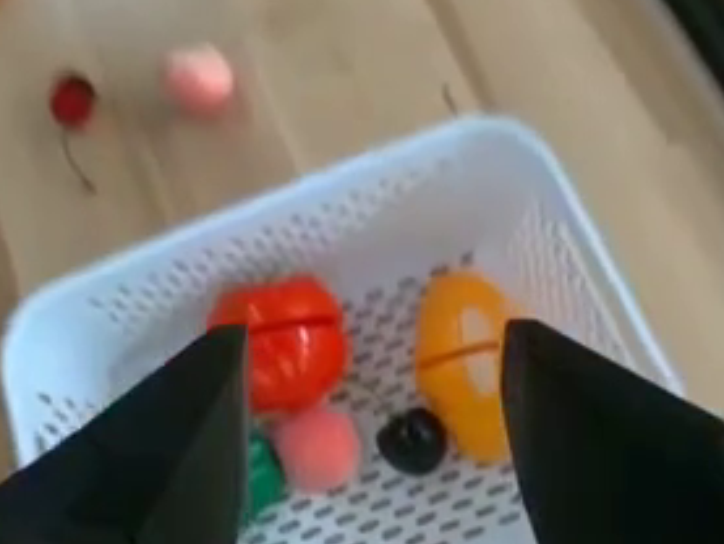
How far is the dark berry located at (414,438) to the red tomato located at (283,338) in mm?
distance from the dark berry located at (414,438) to the red tomato located at (283,338) is roughly 64 millimetres

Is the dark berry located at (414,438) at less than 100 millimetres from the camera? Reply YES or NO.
NO.

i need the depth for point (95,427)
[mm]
Measured from the camera, point (95,427) is 75 millimetres away.

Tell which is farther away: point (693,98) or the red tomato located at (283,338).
Between point (693,98) and the red tomato located at (283,338), the object deeper in the scene is point (693,98).

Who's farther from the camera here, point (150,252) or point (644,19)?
Of point (150,252) and point (644,19), the camera is farther from point (644,19).

